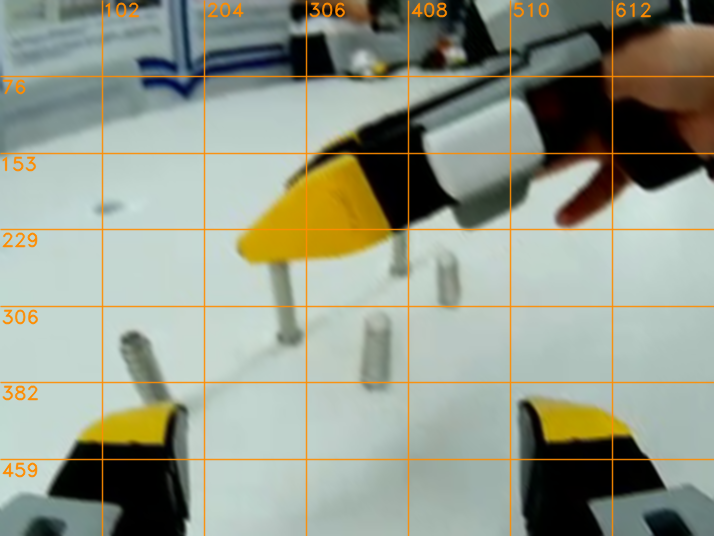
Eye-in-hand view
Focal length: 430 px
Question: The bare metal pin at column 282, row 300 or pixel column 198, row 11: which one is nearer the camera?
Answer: bare metal pin at column 282, row 300

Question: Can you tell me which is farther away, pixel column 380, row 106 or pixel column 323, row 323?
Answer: pixel column 380, row 106

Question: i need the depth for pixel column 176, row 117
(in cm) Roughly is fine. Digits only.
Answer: 89

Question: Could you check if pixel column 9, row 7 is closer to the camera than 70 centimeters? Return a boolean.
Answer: False

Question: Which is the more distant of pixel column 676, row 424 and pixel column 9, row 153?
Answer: pixel column 9, row 153

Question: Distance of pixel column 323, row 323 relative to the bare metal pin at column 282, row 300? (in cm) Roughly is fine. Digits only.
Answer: 4

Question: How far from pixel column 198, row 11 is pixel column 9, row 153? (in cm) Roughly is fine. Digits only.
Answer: 163

